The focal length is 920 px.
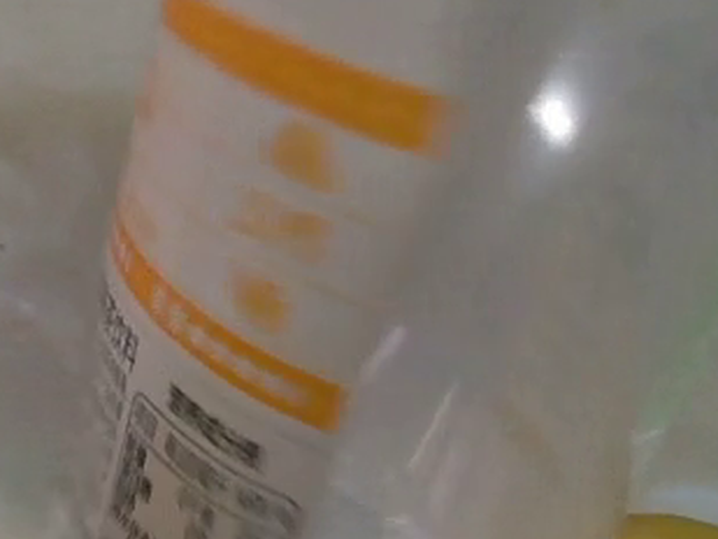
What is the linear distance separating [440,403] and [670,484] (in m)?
0.042

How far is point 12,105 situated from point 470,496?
0.283 ft

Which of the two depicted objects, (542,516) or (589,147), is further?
(542,516)

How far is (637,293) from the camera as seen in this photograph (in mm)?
131

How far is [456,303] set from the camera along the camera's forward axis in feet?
0.410

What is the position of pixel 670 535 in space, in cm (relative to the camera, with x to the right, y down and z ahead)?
(2.8, 2.4, 9.0)

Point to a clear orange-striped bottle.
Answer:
[345,277]

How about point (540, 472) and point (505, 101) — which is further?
point (540, 472)

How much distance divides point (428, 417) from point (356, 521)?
23 millimetres

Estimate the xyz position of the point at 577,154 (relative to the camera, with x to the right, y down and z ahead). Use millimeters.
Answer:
(27, -15, 121)

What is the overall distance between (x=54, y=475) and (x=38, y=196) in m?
0.047

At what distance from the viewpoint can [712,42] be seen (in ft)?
0.386

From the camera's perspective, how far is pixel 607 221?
125 millimetres

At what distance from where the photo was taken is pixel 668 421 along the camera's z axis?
143mm

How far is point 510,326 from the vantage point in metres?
0.128

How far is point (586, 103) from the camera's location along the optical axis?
0.119 metres

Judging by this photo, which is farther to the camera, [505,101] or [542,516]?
[542,516]

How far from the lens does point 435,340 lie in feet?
0.417
